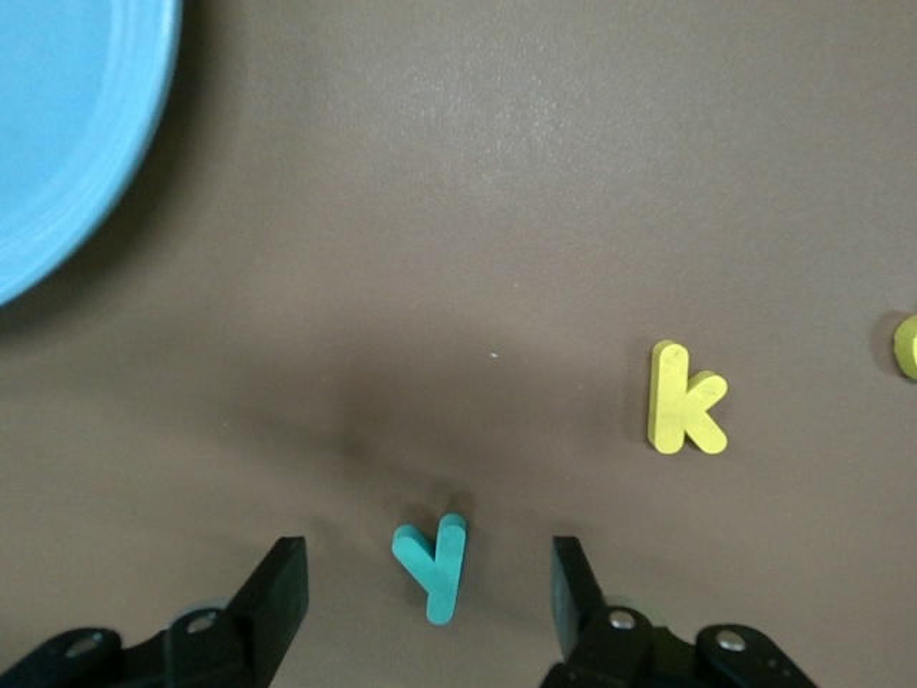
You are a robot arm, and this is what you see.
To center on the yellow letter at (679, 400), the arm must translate right.
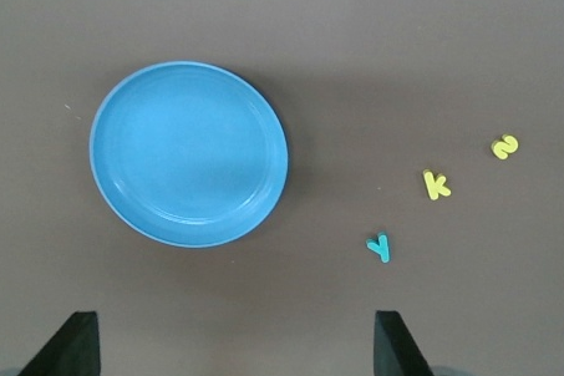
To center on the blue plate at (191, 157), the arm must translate left.
